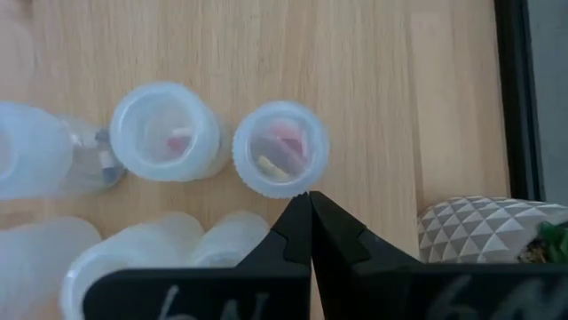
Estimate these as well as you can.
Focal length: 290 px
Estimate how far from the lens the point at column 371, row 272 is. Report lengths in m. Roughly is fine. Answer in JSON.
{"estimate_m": 0.06}
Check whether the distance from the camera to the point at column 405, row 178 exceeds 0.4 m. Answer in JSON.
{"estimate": false}
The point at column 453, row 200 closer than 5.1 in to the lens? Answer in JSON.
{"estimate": false}
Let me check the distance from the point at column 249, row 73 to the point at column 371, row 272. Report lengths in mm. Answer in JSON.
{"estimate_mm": 119}
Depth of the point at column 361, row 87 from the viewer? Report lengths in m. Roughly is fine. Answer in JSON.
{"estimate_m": 0.15}
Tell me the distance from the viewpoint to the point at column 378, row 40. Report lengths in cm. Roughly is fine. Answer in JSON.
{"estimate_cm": 15}
